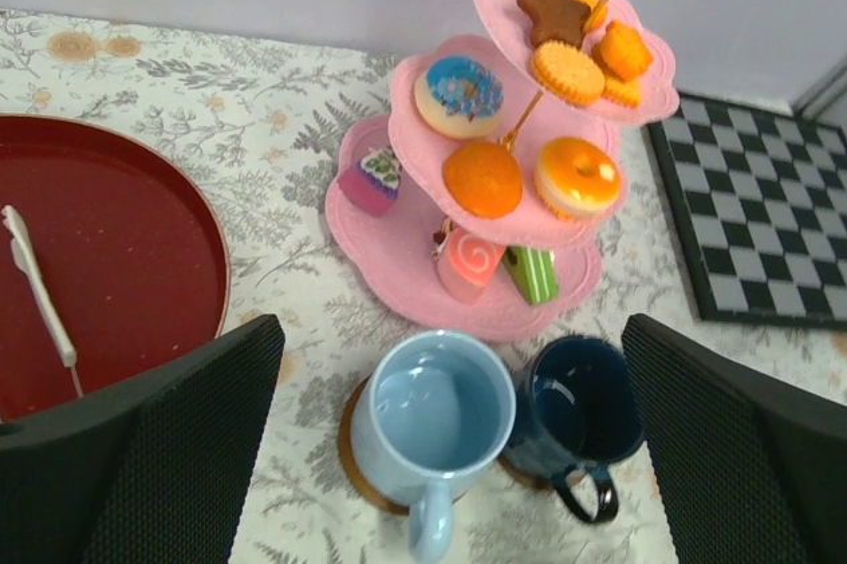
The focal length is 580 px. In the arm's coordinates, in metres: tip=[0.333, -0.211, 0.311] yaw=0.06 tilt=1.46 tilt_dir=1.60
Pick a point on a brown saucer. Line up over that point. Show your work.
Brown saucer: at (371, 496)
Spot straight below the gripper: (332, 508)
Error right in the picture ≈ 0.024 m
Error up in the picture ≈ 0.008 m
Picture right, in the arm's axes = (cos(yaw), sin(yaw)) = (cos(0.06), sin(0.06)) = (0.998, 0.060)
Picture up, in the arm's axes = (-sin(yaw), cos(yaw)) = (-0.060, 0.998)
Move = error right · picture right + error up · picture up = 0.024 · (0.998, 0.060) + 0.008 · (-0.060, 0.998) = (0.023, 0.009) m
New position = tip + move = (0.333, -0.211) + (0.023, 0.009) = (0.356, -0.202) m
Distance to move = √(0.023² + 0.009²) = 0.025 m
Lined up before moving (within 0.02 m)? 0.025 ≥ 0.02, so no
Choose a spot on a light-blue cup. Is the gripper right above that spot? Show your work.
Light-blue cup: at (434, 410)
Spot straight below the gripper: (332, 508)
Error right in the picture ≈ 0.065 m
Error up in the picture ≈ 0.067 m
Picture right, in the arm's axes = (cos(yaw), sin(yaw)) = (cos(0.06), sin(0.06)) = (0.998, 0.060)
Picture up, in the arm's axes = (-sin(yaw), cos(yaw)) = (-0.060, 0.998)
Move = error right · picture right + error up · picture up = 0.065 · (0.998, 0.060) + 0.067 · (-0.060, 0.998) = (0.061, 0.071) m
New position = tip + move = (0.333, -0.211) + (0.061, 0.071) = (0.394, -0.140) m
Distance to move = √(0.061² + 0.071²) = 0.094 m
Lined up (within 0.02 m)? 0.094 ≥ 0.02, so no
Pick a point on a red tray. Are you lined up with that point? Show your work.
Red tray: at (127, 241)
Spot straight below the gripper: (332, 508)
Error right in the picture ≈ -0.179 m
Error up in the picture ≈ 0.179 m
Picture right, in the arm's axes = (cos(yaw), sin(yaw)) = (cos(0.06), sin(0.06)) = (0.998, 0.060)
Picture up, in the arm's axes = (-sin(yaw), cos(yaw)) = (-0.060, 0.998)
Move = error right · picture right + error up · picture up = -0.179 · (0.998, 0.060) + 0.179 · (-0.060, 0.998) = (-0.189, 0.168) m
New position = tip + move = (0.333, -0.211) + (-0.189, 0.168) = (0.144, -0.043) m
Distance to move = √((-0.189)² + 0.168²) = 0.253 m
Lined up (within 0.02 m)? 0.253 ≥ 0.02, so no
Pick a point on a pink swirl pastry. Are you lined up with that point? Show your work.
Pink swirl pastry: at (467, 261)
Spot straight below the gripper: (332, 508)
Error right in the picture ≈ 0.082 m
Error up in the picture ≈ 0.185 m
Picture right, in the arm's axes = (cos(yaw), sin(yaw)) = (cos(0.06), sin(0.06)) = (0.998, 0.060)
Picture up, in the arm's axes = (-sin(yaw), cos(yaw)) = (-0.060, 0.998)
Move = error right · picture right + error up · picture up = 0.082 · (0.998, 0.060) + 0.185 · (-0.060, 0.998) = (0.071, 0.190) m
New position = tip + move = (0.333, -0.211) + (0.071, 0.190) = (0.404, -0.021) m
Distance to move = √(0.071² + 0.190²) = 0.203 m
Lined up (within 0.02 m)? 0.203 ≥ 0.02, so no
